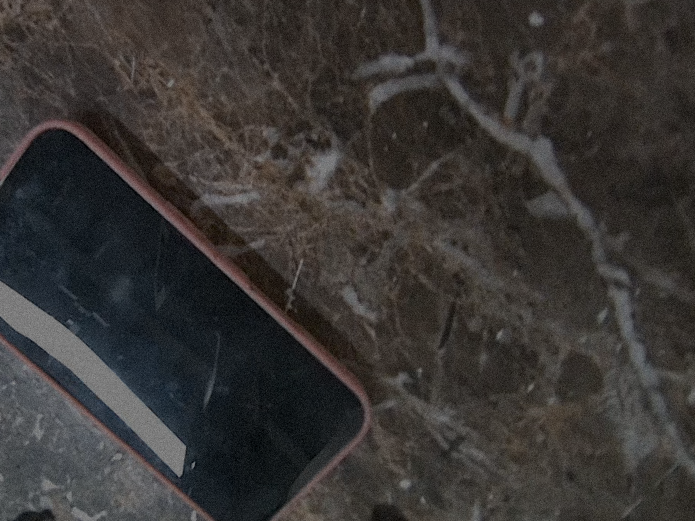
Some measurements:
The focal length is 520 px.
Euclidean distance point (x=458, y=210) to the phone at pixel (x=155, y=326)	11 cm
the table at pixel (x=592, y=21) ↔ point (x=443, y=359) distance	11 cm
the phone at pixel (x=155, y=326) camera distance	17 cm
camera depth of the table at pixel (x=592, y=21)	18 cm
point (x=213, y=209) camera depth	17 cm
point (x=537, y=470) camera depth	22 cm
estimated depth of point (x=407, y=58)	18 cm
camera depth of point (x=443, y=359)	20 cm
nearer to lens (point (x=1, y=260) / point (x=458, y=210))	point (x=1, y=260)
